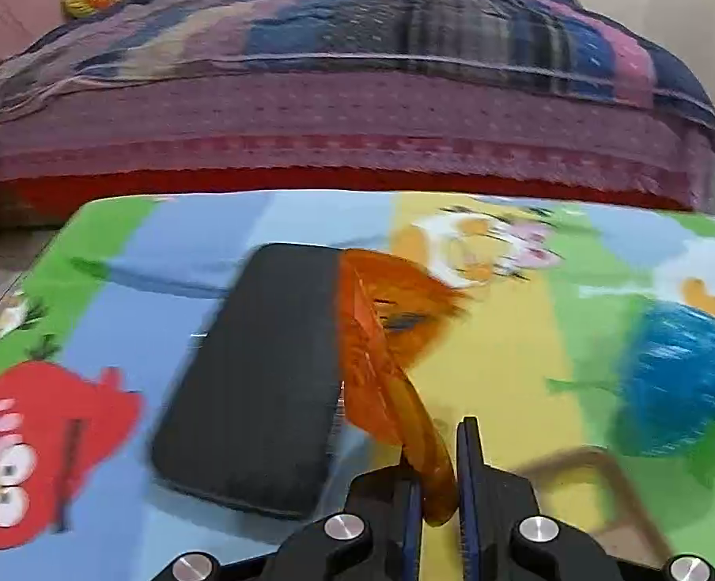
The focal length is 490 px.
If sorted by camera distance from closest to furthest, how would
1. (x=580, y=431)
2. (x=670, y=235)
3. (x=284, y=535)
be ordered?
(x=284, y=535), (x=580, y=431), (x=670, y=235)

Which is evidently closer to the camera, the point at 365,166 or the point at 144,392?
the point at 144,392

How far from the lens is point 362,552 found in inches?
2.83

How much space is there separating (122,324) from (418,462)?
231mm

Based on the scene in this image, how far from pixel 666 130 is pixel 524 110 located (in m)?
0.308

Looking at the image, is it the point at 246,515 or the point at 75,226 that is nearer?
the point at 246,515

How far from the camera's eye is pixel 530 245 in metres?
0.296

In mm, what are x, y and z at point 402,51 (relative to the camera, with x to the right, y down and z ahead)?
(72, -466, 875)

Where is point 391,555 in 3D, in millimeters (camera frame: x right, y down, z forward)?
(4, 43, 72)

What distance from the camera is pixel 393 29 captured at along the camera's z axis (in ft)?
2.920

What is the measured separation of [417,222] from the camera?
0.317 metres

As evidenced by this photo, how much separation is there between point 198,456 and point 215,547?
3.8cm

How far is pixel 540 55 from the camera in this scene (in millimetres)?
836

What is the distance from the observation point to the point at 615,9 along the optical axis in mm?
1766

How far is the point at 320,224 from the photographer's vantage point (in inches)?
12.90

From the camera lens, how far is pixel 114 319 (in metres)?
0.271

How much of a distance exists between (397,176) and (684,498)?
91.4 cm

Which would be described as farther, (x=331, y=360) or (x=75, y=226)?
(x=75, y=226)

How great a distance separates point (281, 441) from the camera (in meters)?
0.192

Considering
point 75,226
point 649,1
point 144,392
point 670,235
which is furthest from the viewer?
point 649,1

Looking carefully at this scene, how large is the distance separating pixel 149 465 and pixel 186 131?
3.185 feet

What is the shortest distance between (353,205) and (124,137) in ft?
3.090

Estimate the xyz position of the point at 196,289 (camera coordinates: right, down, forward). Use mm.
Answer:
(-98, -1, 285)
